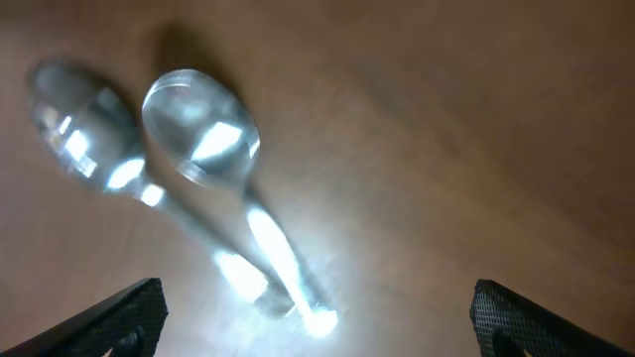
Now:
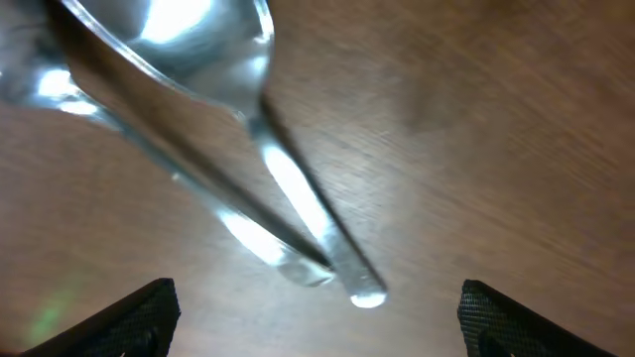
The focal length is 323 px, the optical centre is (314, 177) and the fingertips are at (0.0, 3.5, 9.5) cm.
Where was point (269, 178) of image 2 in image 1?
[251, 231]
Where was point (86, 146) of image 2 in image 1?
[128, 217]
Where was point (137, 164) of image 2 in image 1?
[161, 228]
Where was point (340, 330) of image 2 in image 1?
out of view
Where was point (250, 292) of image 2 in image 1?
[231, 328]
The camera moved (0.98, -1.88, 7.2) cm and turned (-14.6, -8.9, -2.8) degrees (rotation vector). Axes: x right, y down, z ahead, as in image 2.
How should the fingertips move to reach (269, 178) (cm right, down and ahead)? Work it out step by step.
In image 1: (251, 231)
Lens distortion: small
Corrected for the turn = (251, 231) rotated by (14.6, 8.9, 2.8) degrees = (302, 146)
Shift in x = 302 - 269 = 33 px
Pixels from centre = 302 - 314 = -12 px
Depth = (focal length * move right - pixels from centre * move ahead) / shift = (323 * 0.98 - (-12) * 7.2) / 33 = (316.54 - (-86.4)) / 33 = 402.94 / 33 = 12.2 cm
Right of the camera = (x - centre x) * depth / focal length = (269 - 314) * 12.2 / 323 = -1.7 cm
Down from the camera = (y - centre y) * depth / focal length = (178 - 177) * 12.2 / 323 = 0.0 cm
From the fingertips = (right, down, depth) - fingertips = (-1.7, 0.0, 12.2) - (0.0, 3.5, 9.5) = (-1.7, -3.5, 2.7) cm
Between the fingers? no
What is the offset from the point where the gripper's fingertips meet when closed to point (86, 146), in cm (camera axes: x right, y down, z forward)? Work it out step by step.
In image 1: (128, 217)
Lens distortion: small
Corrected for the turn = (128, 217) rotated by (14.6, 8.9, 2.8) degrees = (190, 127)
Shift in x = 190 - 86 = 104 px
Pixels from centre = 190 - 314 = -124 px
Depth = (focal length * move right - pixels from centre * move ahead) / shift = (323 * 0.98 - (-124) * 7.2) / 104 = (316.54 - (-892.8)) / 104 = 1209.34 / 104 = 11.6 cm
Right of the camera = (x - centre x) * depth / focal length = (86 - 314) * 11.6 / 323 = -8.2 cm
Down from the camera = (y - centre y) * depth / focal length = (146 - 177) * 11.6 / 323 = -1.1 cm
From the fingertips = (right, down, depth) - fingertips = (-8.2, -1.1, 11.6) - (0.0, 3.5, 9.5) = (-8.2, -4.6, 2.1) cm
Between the fingers? no
